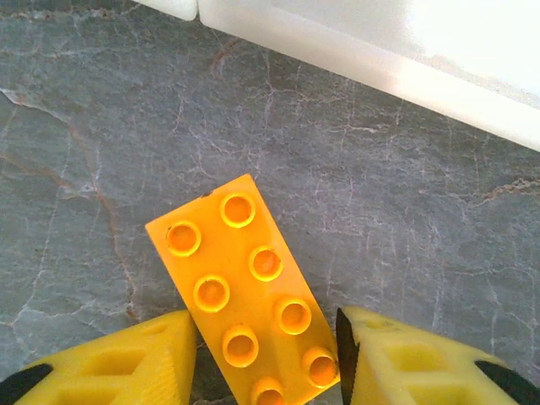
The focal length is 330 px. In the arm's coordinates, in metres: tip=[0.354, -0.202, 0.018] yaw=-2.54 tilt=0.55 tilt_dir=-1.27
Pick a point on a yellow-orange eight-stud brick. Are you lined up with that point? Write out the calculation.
Yellow-orange eight-stud brick: pixel (240, 279)
Spot straight below the gripper: (270, 326)
Gap right in the image: about -0.008 m
Gap up in the image: about 0.015 m
Image right, in the arm's axes = (cos(yaw), sin(yaw)) = (cos(-2.54), sin(-2.54)) = (-0.824, -0.566)
Image up, in the arm's axes = (-sin(yaw), cos(yaw)) = (0.566, -0.824)
Move = gap right * image right + gap up * image up = -0.008 * (-0.824, -0.566) + 0.015 * (0.566, -0.824) = (0.015, -0.008) m
Goal = tip + move = (0.354, -0.202) + (0.015, -0.008) = (0.369, -0.210) m
Distance to move = sqrt(0.015^2 + (-0.008)^2) = 0.017 m
Lined up (within 0.02 m)? 0.017 < 0.02, so yes
